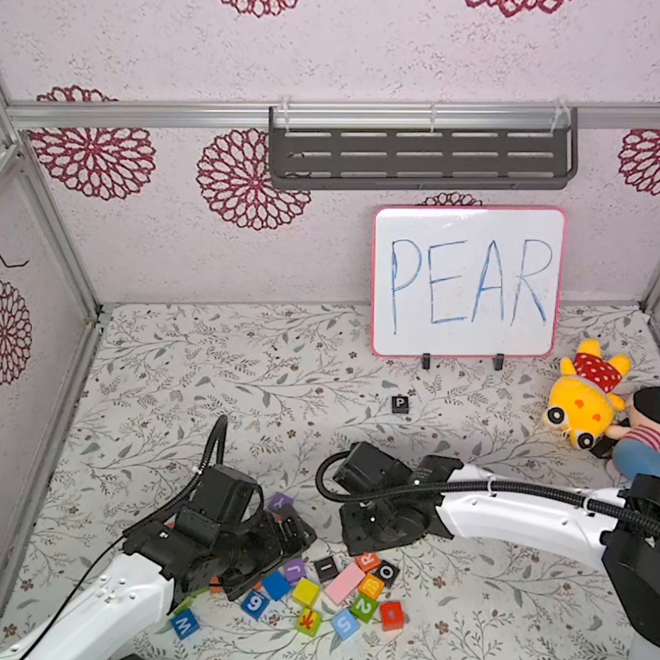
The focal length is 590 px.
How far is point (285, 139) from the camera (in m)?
0.95
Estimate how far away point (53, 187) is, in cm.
105.8
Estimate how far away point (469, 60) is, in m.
0.90
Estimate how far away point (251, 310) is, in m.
1.24
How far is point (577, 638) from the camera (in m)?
0.82
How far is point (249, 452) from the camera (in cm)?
101.9
